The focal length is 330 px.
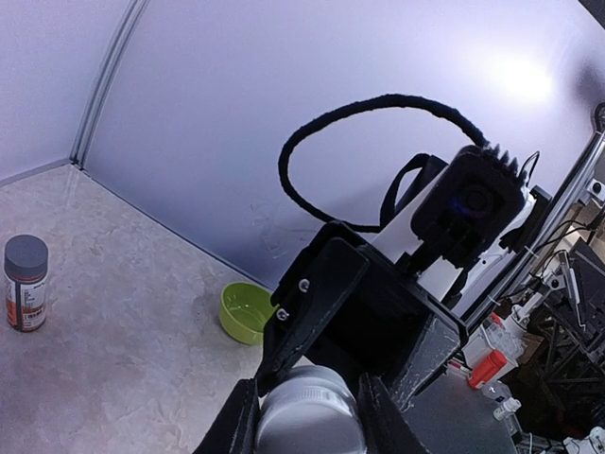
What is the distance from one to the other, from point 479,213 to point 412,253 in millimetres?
50

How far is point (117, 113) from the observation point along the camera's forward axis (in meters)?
0.647

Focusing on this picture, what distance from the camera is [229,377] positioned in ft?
1.378

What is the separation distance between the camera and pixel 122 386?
31.7 centimetres

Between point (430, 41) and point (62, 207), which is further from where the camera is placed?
point (430, 41)

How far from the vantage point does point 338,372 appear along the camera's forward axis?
0.160 m

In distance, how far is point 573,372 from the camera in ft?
8.070

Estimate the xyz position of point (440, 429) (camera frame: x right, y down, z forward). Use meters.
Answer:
(0.264, 0.389, 0.525)

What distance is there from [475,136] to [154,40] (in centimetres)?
69.2

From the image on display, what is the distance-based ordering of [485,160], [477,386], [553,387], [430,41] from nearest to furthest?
[485,160] < [430,41] < [477,386] < [553,387]

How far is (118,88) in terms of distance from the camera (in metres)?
0.628

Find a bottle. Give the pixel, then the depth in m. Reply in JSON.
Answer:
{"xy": [307, 402], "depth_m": 0.073}

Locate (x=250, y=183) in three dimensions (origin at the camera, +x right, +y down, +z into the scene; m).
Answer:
(-0.108, -0.091, 0.674)

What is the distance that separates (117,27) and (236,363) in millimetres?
701

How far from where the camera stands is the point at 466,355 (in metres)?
0.829

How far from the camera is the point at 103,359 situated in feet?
1.079

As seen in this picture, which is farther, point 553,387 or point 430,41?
point 553,387

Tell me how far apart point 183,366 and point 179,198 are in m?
0.411
